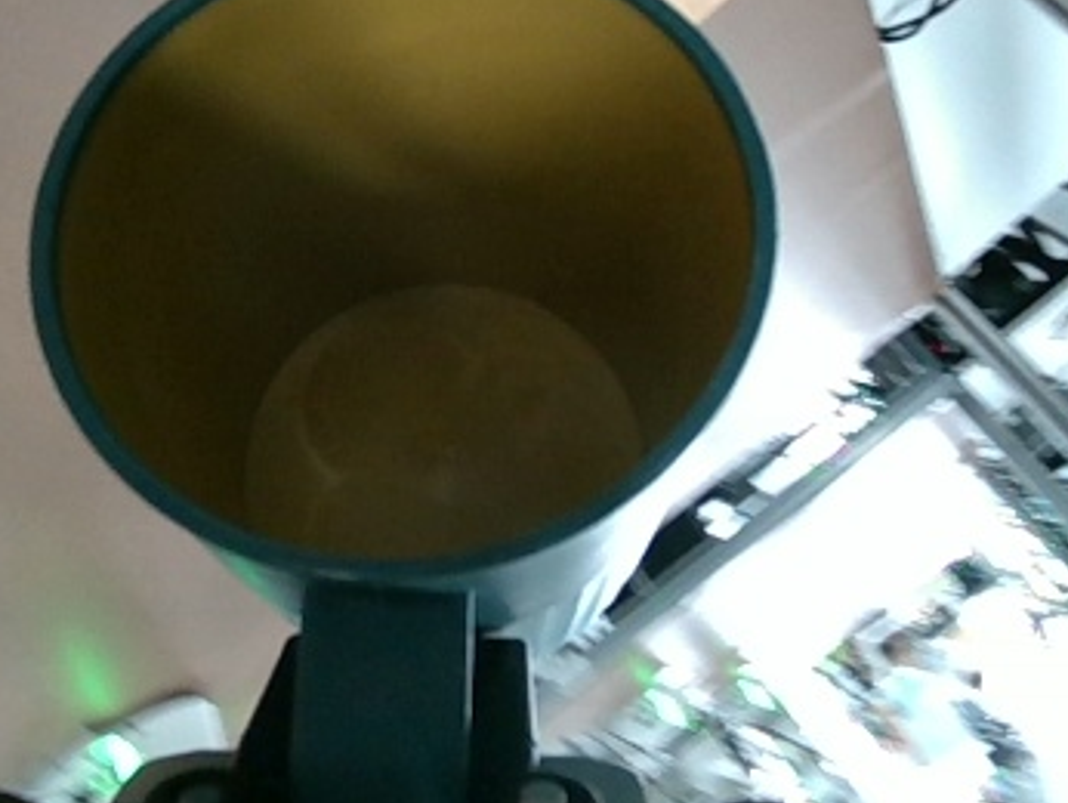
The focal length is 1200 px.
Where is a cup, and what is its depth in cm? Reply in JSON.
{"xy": [405, 254], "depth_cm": 21.0}
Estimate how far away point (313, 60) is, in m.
0.162
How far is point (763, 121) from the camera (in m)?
1.012
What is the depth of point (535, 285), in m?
0.213
